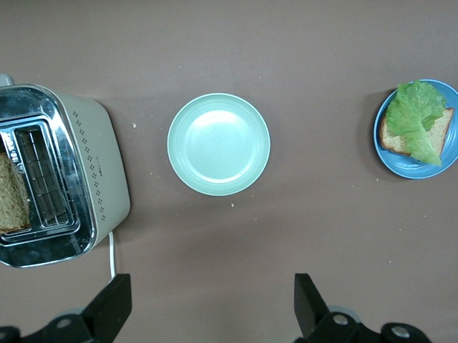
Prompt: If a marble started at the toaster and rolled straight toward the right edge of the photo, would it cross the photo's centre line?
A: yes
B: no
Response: A

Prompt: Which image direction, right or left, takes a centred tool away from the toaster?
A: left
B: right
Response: B

